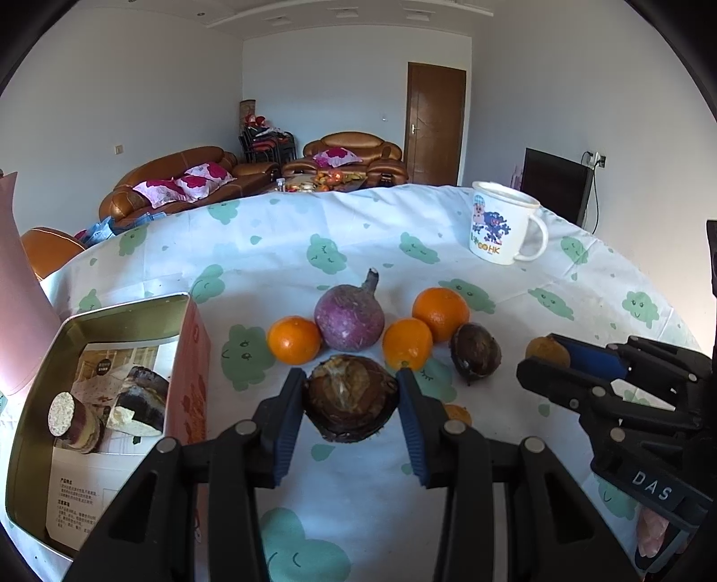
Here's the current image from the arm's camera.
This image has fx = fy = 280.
Along the viewing direction, how far away is the surface at (226, 158) in centimetres? Just the number. Answer: 293.4
the camera and the surface at (157, 389) more than 20 cm apart? Answer: no
which one closer to camera, the surface at (453, 179) or the surface at (423, 445)? Answer: surface at (423, 445)
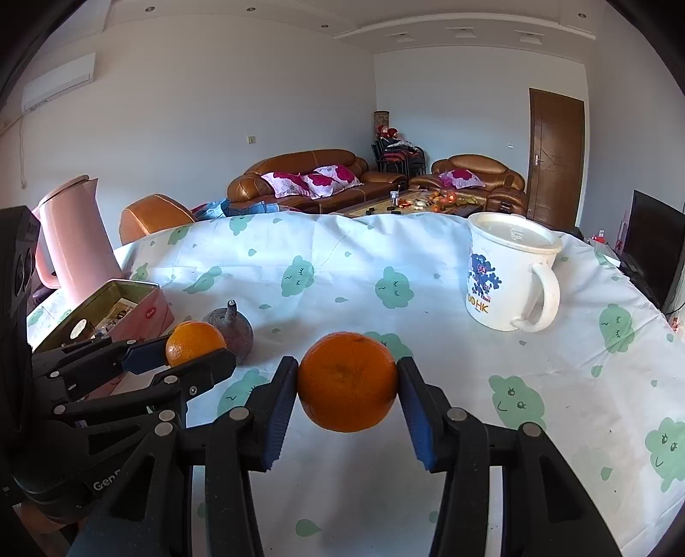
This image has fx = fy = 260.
Along the viewing direction, how far away is the surface at (453, 391) in centimetres? Just the number. Answer: 17.6
the camera and the surface at (389, 272) more than 70 cm apart? Answer: no
which one closer to camera, the surface at (269, 335) or the surface at (549, 380)? Answer: surface at (549, 380)
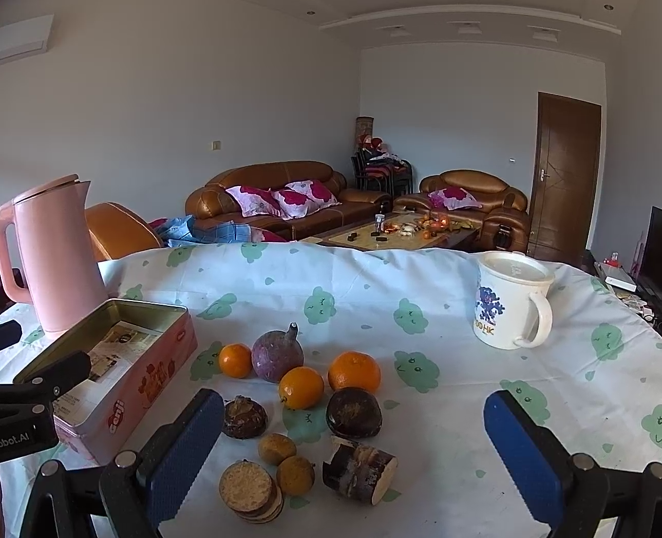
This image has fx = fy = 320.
Along the viewing direction, how far away is the surface at (226, 286) in centimetres? Just the number. Answer: 45.6
the camera and the surface at (254, 333) more than 17 cm apart? Answer: yes
which one closer to camera, the surface at (450, 132) or the surface at (178, 166)? Answer: surface at (178, 166)
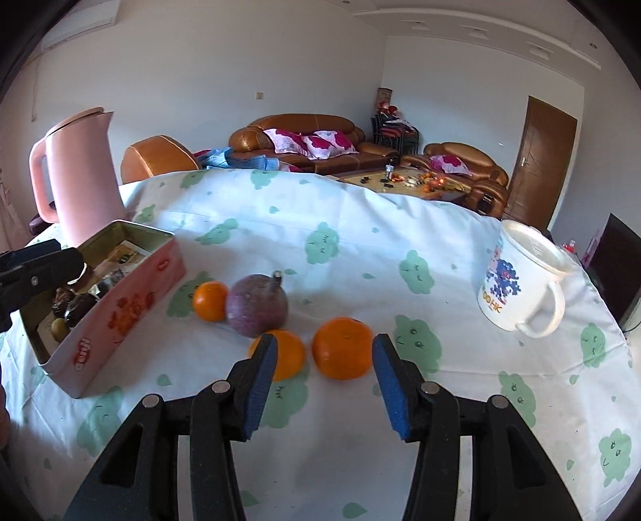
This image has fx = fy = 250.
Along the viewing direction, how far away is the surface at (267, 407) in centimetres? Just the number. Answer: 14.8
the camera and the surface at (176, 283) more than 12 cm apart? Answer: yes
which one closer to camera, the surface at (474, 279) or the surface at (344, 178)? Answer: surface at (474, 279)
